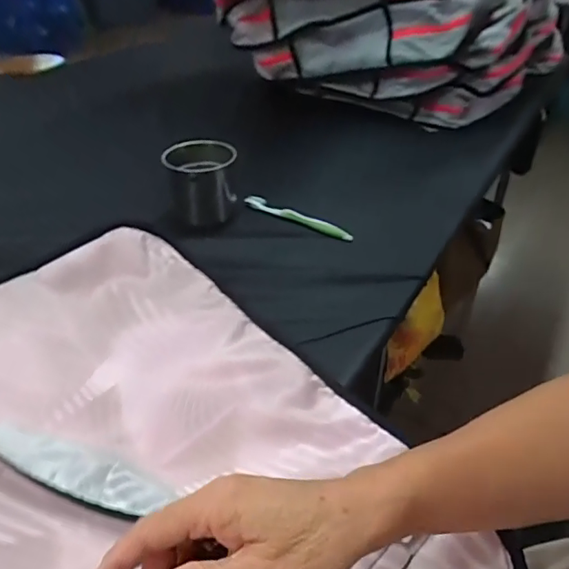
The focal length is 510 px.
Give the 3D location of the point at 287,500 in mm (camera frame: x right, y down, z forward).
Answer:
(2, 111, 263)

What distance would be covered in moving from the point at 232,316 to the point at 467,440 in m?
0.258

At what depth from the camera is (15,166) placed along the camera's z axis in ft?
3.060

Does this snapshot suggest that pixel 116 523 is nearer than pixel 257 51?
Yes

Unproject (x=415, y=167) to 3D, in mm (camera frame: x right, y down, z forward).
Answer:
(293, -263, 1147)

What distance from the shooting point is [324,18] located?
1.172 metres

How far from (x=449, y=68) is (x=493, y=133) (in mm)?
192

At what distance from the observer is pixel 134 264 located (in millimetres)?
539

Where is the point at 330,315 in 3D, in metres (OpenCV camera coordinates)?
(0.052, 0.036, 0.580)

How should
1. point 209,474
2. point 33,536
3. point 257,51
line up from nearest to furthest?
point 33,536 < point 209,474 < point 257,51

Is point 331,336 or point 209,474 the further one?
point 331,336

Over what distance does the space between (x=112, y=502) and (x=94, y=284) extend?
239mm

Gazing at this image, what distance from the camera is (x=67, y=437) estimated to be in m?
0.408

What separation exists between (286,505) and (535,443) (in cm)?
16.8

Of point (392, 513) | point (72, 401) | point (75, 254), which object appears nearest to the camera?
point (392, 513)

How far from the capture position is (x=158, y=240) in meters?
0.569

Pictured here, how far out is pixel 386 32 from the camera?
107.9 centimetres

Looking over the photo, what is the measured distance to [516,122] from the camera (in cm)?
111.2

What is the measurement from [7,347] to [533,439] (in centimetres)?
43.7

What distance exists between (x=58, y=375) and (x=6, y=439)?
0.076m

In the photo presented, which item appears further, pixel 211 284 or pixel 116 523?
pixel 211 284

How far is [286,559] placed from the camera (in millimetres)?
246

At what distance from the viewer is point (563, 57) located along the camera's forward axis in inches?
59.45
